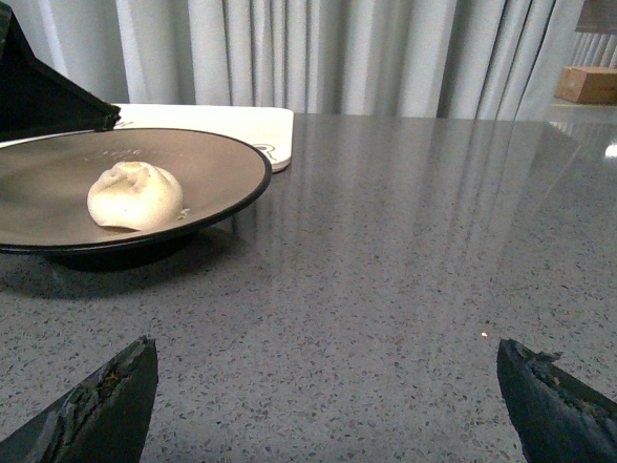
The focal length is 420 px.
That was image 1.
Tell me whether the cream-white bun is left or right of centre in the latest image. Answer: left
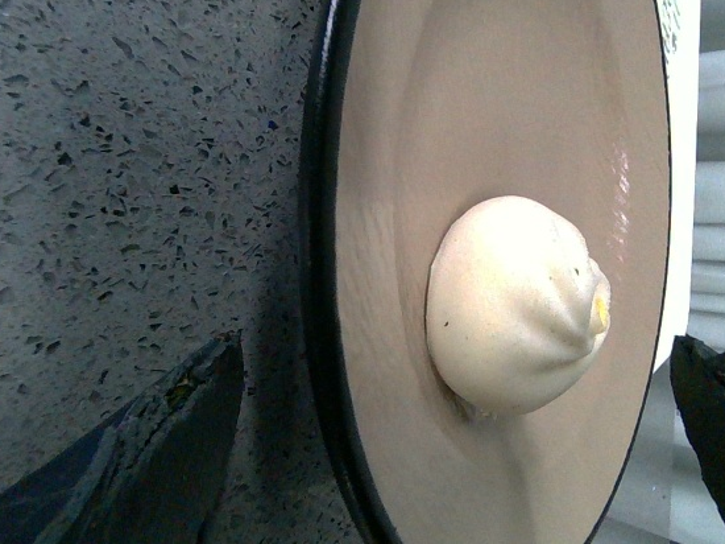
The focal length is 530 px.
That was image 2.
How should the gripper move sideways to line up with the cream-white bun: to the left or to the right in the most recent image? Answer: right
